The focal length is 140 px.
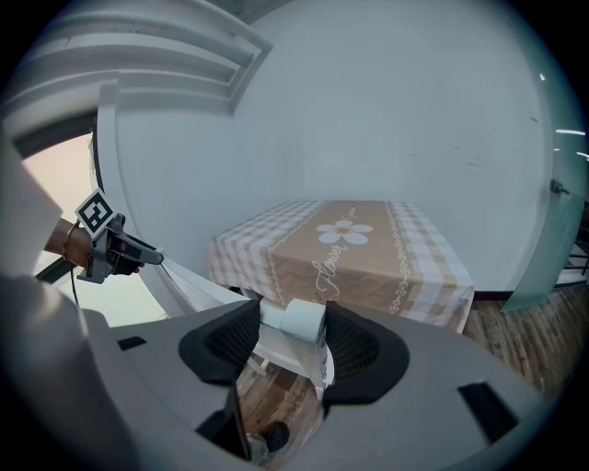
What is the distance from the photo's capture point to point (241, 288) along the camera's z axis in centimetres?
67.1

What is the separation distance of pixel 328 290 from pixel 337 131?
0.856 metres

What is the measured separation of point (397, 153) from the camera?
1.971 ft

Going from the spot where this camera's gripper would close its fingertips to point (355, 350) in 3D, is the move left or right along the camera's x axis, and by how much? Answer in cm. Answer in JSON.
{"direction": "right", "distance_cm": 3.9}

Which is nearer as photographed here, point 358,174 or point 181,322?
point 181,322

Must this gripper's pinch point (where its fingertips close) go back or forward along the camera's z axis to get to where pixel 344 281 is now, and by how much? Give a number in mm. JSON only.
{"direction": "forward", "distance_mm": 168}

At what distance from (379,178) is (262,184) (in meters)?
0.863

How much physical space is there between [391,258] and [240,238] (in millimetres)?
451

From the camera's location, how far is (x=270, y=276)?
0.410 meters

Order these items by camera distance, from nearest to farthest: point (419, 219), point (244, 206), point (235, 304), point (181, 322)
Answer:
point (181, 322) < point (235, 304) < point (419, 219) < point (244, 206)

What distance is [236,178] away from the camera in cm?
111.2

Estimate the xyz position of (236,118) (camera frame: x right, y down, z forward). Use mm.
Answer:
(-498, -1001, 968)

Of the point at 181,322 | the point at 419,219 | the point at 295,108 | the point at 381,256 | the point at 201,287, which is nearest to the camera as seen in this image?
the point at 181,322

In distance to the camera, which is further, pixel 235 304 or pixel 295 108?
pixel 295 108

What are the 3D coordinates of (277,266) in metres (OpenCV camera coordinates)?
(-0.044, 0.092, 0.370)

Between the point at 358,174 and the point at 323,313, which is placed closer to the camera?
the point at 323,313

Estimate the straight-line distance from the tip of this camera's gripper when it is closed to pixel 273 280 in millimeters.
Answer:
320

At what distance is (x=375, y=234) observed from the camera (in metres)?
0.367

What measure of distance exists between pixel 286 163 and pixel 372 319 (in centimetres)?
103.7

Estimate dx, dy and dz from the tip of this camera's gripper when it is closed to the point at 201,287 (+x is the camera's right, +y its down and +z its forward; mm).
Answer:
(-93, 6, 21)

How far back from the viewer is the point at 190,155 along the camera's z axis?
75.7cm

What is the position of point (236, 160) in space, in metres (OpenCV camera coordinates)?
(-0.501, -0.634, 1.101)

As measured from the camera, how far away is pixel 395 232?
35.9 centimetres

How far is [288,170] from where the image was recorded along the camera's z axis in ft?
3.142

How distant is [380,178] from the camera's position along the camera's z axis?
69.9cm

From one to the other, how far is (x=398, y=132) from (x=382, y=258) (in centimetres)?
76.5

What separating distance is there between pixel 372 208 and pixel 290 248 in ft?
1.509
